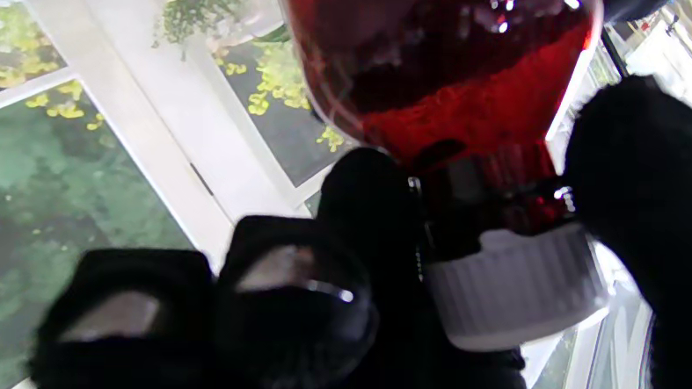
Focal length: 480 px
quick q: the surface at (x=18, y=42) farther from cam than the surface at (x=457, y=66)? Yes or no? yes
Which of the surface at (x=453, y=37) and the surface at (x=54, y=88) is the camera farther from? The surface at (x=54, y=88) is the more distant one.
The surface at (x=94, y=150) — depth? I'd estimate 43.4 cm.
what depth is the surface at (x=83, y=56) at Roughly 44.3 cm.
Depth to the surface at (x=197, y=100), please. It's about 49.8 cm away.
